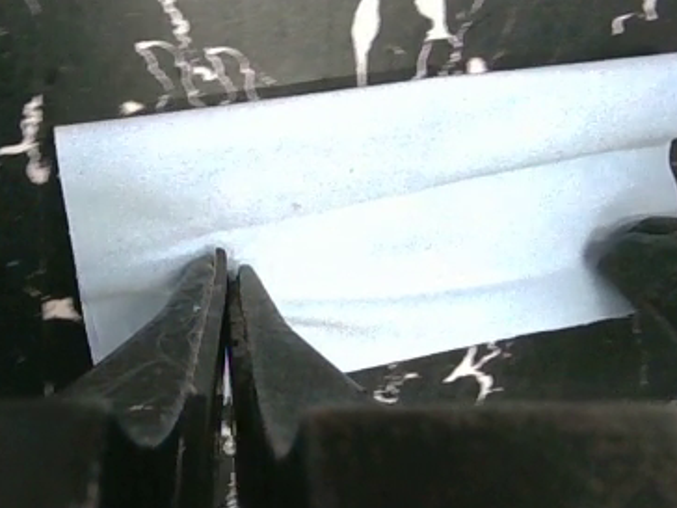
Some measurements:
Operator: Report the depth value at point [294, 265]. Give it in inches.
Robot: Somewhere near 6.1 in.
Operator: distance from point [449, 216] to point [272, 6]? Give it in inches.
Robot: Approximately 2.4 in.
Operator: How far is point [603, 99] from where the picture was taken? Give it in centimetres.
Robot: It's roughly 16.4 cm from the lens.
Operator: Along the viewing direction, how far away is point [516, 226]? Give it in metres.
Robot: Roughly 0.171 m.
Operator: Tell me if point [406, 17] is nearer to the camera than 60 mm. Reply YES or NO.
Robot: NO
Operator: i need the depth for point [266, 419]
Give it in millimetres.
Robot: The depth is 72 mm.
